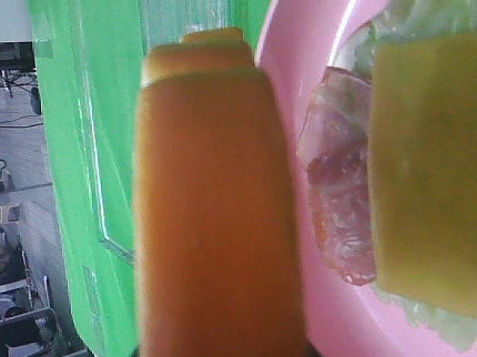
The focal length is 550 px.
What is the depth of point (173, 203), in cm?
6.7
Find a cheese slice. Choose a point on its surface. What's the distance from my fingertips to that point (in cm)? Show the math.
Where the fingertips would meet: at (210, 354), depth ~ 12.0 cm
Cheese slice: at (467, 164), depth ~ 15.2 cm
Ahead = object depth - fingertip depth = 15.2 - 12.0 = 3.2 cm
Right of the fingertips ~ 7.0 cm
Down from the fingertips ~ -4.4 cm
Total distance = sqrt(ahead**2 + right**2 + down**2) = sqrt(3.2**2 + 7.0**2 + (-4.4)**2) = 8.9 cm
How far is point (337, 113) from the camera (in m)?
0.197
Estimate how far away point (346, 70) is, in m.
0.195
